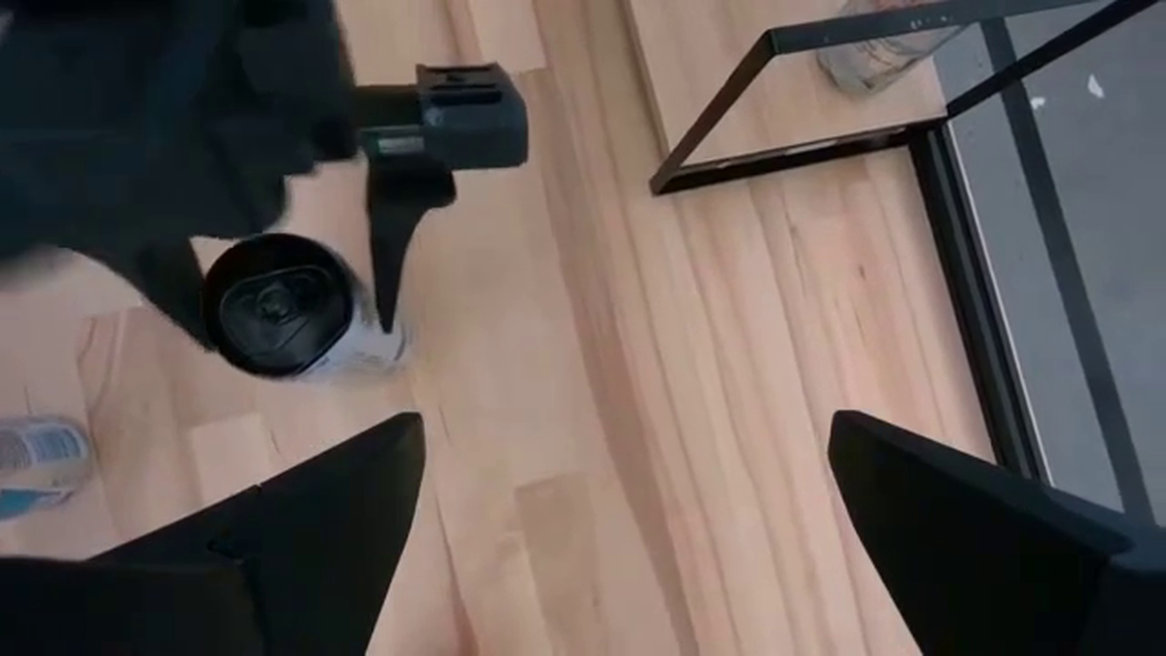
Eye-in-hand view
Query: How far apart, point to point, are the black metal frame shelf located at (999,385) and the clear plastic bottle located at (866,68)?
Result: 24 centimeters
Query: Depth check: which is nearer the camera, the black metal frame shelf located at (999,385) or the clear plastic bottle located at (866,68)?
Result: The clear plastic bottle
